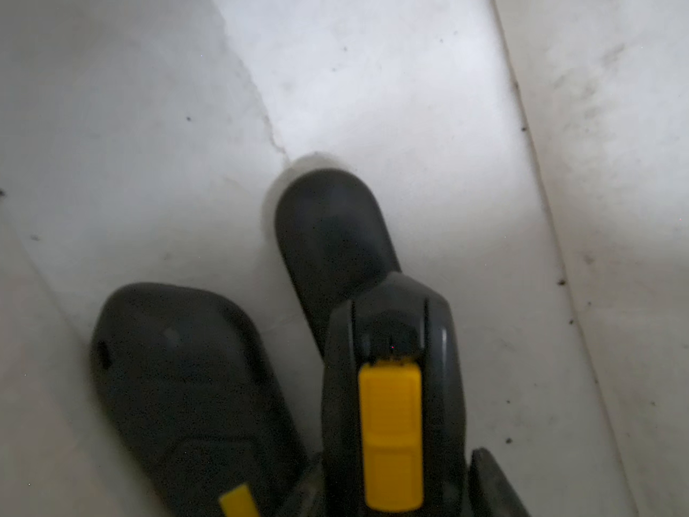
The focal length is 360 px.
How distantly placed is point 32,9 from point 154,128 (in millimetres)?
38

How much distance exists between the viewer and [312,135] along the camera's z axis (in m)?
0.10

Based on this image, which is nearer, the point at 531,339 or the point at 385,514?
the point at 385,514

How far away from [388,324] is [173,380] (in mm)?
54

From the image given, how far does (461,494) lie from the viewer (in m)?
0.08

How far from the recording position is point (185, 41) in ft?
0.34

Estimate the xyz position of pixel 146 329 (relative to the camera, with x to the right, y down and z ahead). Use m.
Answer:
(-0.046, 0.016, 0.093)

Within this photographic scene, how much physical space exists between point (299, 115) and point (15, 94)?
0.228ft

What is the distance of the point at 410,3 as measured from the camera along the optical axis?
3.95 inches

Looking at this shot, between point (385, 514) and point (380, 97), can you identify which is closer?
point (385, 514)

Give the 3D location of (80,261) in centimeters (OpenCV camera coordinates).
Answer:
(-6.8, 0.1, 10.6)

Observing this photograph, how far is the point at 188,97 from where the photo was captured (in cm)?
10.3

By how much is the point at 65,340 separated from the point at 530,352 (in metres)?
0.13

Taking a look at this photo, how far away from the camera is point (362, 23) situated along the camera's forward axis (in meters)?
0.10

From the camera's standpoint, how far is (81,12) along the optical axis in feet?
0.34

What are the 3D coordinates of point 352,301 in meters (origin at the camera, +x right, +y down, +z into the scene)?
(0.003, 0.009, 0.084)

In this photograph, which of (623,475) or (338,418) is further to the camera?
(623,475)

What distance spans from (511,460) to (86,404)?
4.88 inches

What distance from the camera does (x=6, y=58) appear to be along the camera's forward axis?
10.4 cm

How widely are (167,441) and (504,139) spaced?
0.12m

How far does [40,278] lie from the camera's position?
0.349ft
